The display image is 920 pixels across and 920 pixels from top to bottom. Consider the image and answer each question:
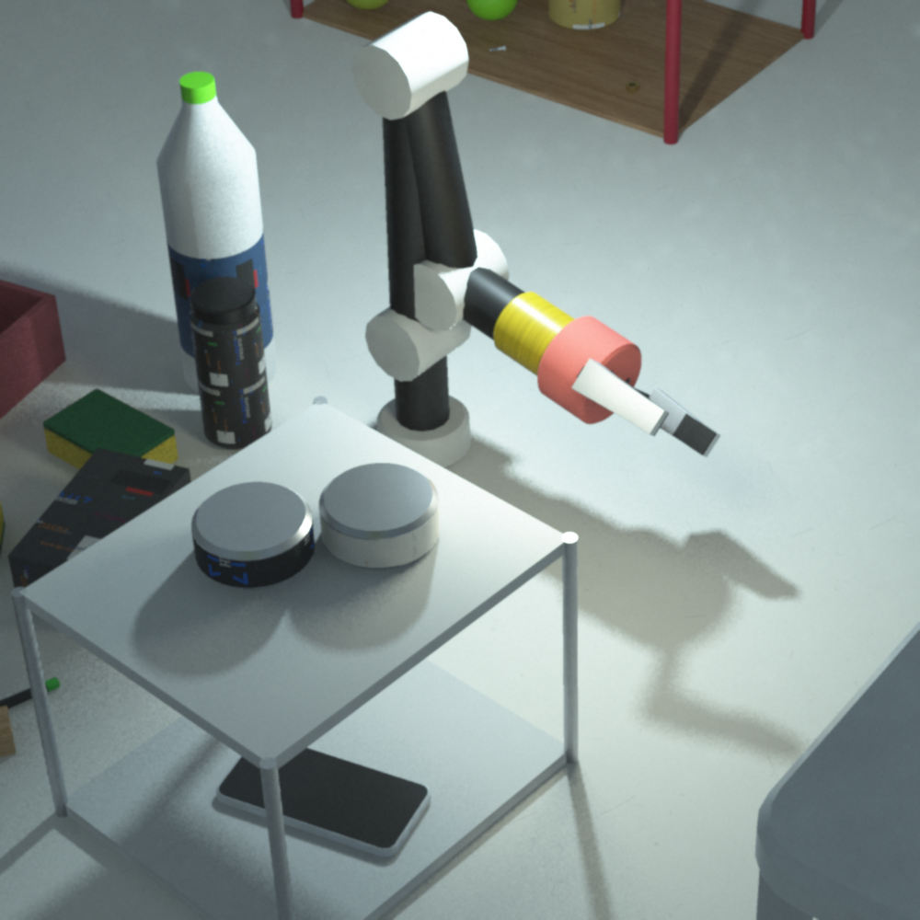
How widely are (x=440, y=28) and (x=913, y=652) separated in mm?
827

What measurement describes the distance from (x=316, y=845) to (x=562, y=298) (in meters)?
0.754

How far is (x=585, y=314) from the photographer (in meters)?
2.261

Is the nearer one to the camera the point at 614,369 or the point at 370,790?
the point at 370,790

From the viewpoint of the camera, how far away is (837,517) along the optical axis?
200.4cm

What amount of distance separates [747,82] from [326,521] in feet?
3.842

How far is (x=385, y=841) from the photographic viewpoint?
5.572ft

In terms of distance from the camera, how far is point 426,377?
2028 mm

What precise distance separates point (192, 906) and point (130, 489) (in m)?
0.429

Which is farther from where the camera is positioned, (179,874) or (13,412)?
(13,412)

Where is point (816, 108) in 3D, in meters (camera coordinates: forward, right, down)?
(2.562, 0.394, -0.389)

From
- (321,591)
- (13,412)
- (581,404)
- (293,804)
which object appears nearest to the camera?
(321,591)

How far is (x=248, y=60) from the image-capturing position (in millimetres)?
2694

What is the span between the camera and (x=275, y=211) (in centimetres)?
243.0

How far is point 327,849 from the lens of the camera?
67.12 inches

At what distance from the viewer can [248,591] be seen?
1.616 metres

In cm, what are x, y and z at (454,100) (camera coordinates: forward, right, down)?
(260.2, -0.7, -40.3)

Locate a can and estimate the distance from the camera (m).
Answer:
(253, 535), 1.608 m
